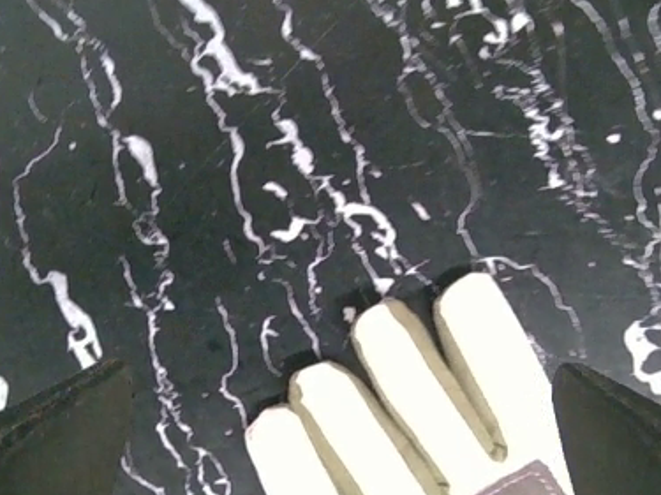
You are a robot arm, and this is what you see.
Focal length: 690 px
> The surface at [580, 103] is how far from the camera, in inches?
approximately 13.4 inches
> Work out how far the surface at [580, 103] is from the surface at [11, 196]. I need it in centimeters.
approximately 27.6 centimeters
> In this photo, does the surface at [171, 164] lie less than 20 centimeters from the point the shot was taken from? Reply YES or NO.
NO
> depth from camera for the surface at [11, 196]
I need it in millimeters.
approximately 326 millimeters
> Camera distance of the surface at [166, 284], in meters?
approximately 0.322 meters
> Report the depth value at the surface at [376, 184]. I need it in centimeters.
approximately 33.2 centimeters
